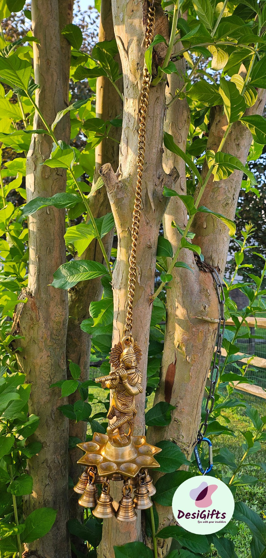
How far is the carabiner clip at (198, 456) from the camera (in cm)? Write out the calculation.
Edge pixels: (202, 437), (204, 474)
Real size ≈ 9.2 cm
Apparent size = √((204 − 202)² + (474 − 437)²) = 37 px
Focal length ≈ 380 px
Distance from the camera = focal length × real size / apparent size = 380 × 9.2 / 37 = 94.5 cm
